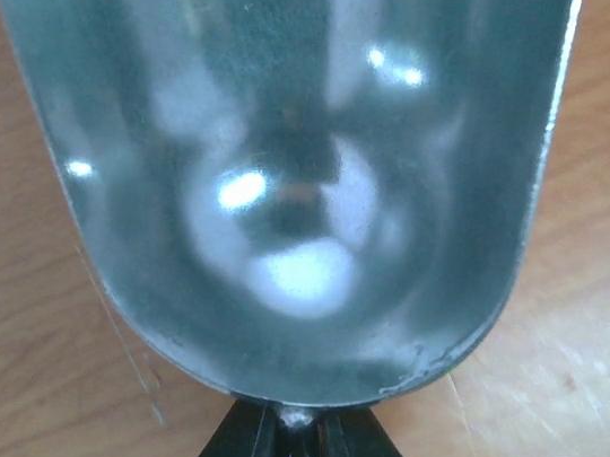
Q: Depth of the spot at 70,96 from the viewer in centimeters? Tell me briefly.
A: Estimated at 9.0 cm.
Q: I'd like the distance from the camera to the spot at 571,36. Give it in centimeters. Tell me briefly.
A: Depth: 9.0 cm.
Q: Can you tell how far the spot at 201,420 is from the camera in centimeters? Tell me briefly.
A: I'd say 10.1 cm.
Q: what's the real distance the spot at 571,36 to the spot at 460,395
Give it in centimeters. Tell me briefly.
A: Somewhere around 7.9 cm.
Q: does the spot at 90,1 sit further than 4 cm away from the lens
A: Yes
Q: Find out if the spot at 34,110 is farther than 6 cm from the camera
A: Yes
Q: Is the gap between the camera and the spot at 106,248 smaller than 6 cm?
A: No
